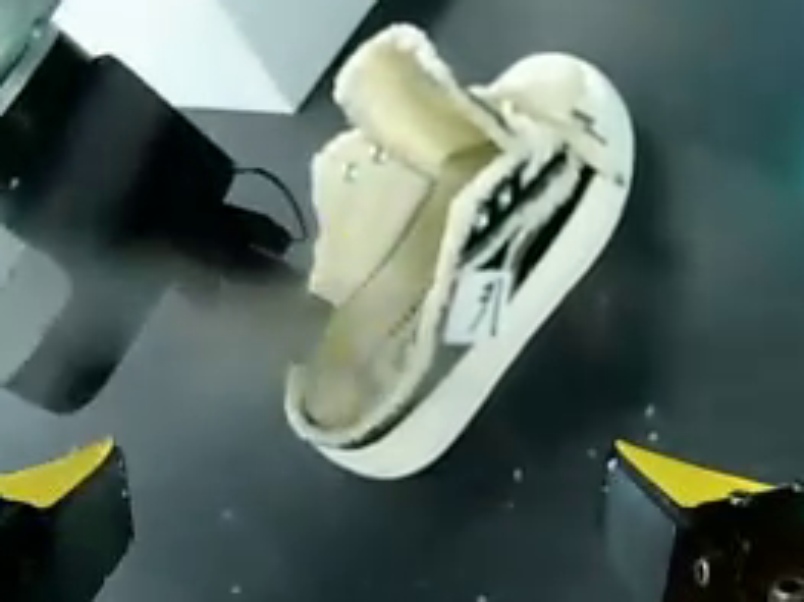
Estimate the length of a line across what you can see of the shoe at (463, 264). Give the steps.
Actual size ≈ 12.9 cm
Opposite edges: (318, 238), (573, 285)
Size in the image = √((573 − 318)² + (285 − 238)²) = 259 px
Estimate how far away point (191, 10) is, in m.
0.46
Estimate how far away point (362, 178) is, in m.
0.31
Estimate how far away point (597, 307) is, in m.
0.31
